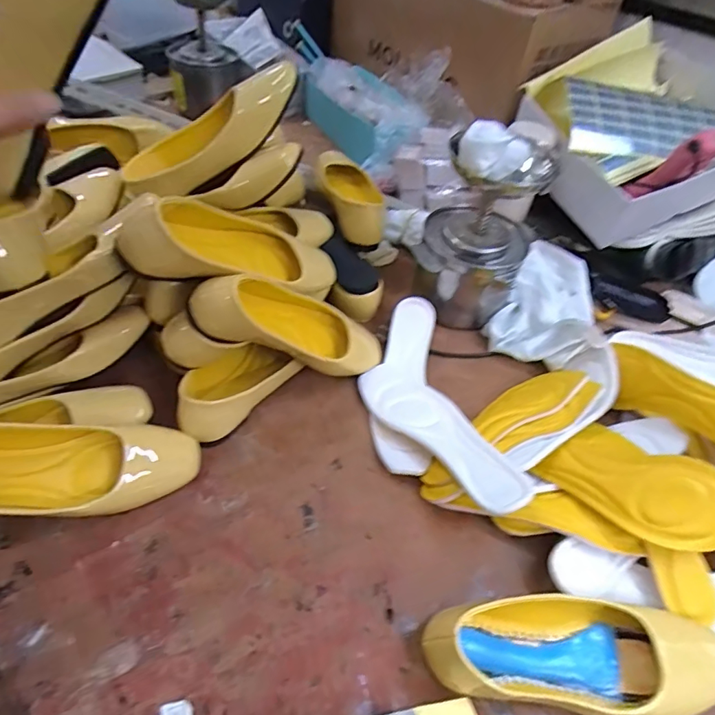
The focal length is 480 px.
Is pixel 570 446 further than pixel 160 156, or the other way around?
pixel 160 156

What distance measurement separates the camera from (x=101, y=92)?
3.294 ft

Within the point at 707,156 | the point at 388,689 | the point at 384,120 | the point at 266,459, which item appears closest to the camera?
the point at 388,689

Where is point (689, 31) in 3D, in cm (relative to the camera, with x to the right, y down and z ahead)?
(57.4, -56.2, 82.9)

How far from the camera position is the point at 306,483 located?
498mm

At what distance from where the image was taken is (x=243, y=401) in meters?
0.501

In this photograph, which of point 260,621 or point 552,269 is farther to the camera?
point 552,269

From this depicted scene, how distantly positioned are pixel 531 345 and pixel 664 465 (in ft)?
0.716

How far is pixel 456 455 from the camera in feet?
1.609

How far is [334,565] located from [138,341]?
1.061 ft

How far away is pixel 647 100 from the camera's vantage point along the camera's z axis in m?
0.703

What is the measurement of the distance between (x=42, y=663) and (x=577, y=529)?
46.6 centimetres

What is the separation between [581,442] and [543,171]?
0.307m

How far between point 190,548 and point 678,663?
1.389ft

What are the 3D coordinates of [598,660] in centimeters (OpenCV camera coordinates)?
(20.2, 25.3, 40.2)

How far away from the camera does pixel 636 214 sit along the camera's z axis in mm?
681

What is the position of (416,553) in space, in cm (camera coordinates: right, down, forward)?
(5.7, 18.7, 45.6)

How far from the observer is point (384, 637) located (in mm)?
406

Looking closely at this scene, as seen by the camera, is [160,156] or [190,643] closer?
[190,643]

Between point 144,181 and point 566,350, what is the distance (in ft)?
1.802

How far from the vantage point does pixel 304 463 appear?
0.517 m

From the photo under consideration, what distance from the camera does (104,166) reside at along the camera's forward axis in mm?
657

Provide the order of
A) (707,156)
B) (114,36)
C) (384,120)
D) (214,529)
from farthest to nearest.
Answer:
(114,36) > (384,120) > (707,156) > (214,529)
